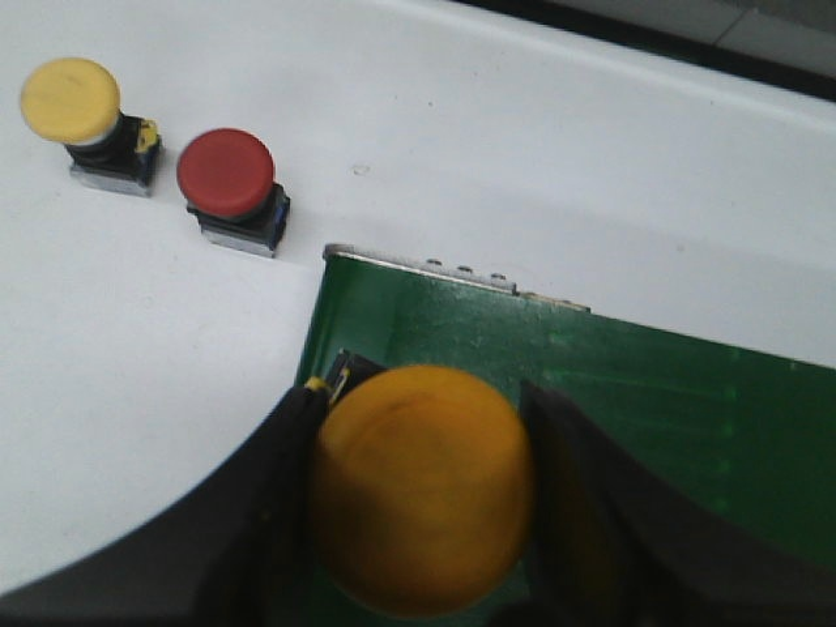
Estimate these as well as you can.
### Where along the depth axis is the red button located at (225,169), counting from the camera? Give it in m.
0.259

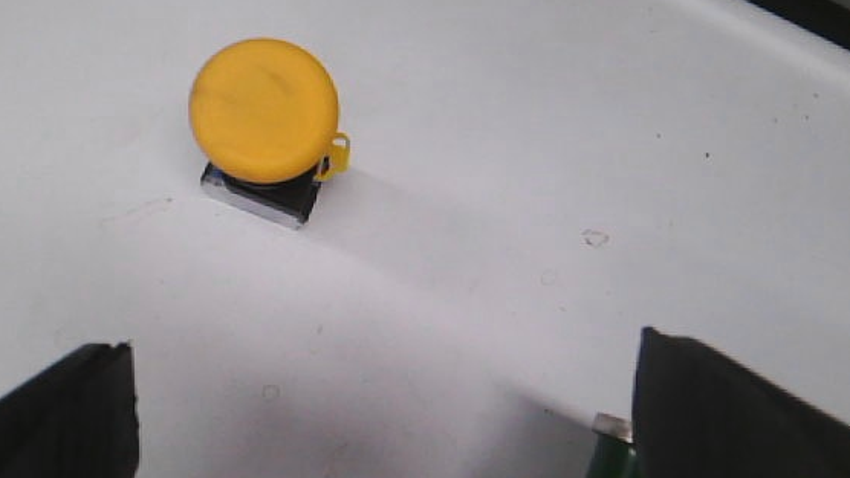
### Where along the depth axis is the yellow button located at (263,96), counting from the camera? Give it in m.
0.192

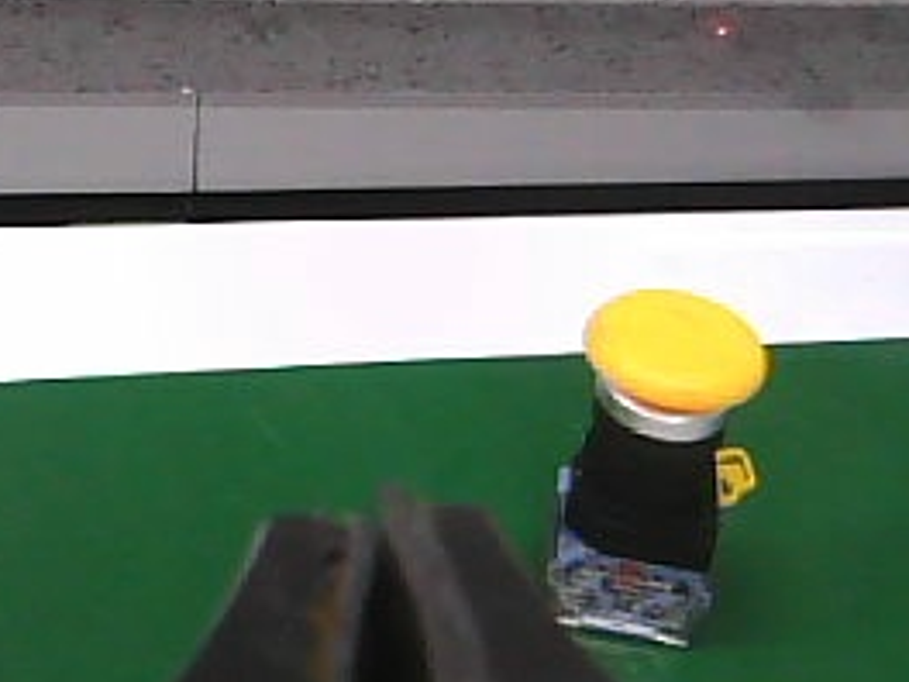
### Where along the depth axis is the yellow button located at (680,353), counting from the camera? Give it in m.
0.362

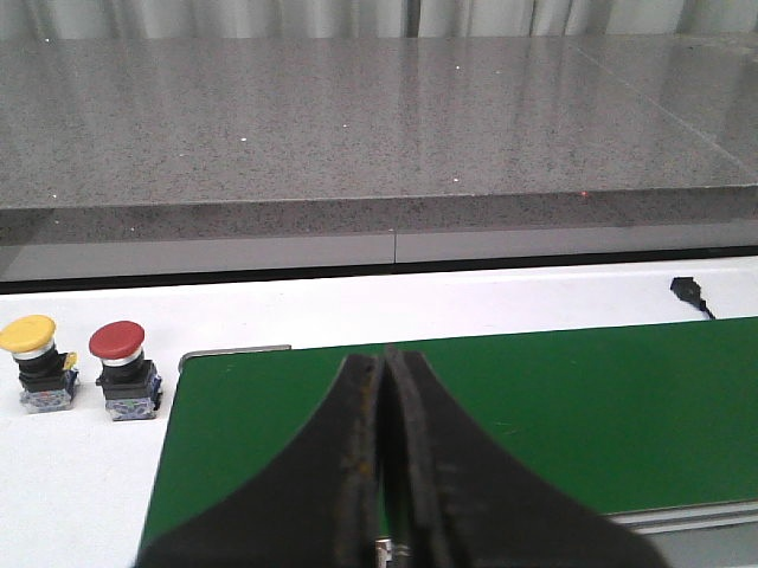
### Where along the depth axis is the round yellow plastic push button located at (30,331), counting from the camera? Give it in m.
0.435

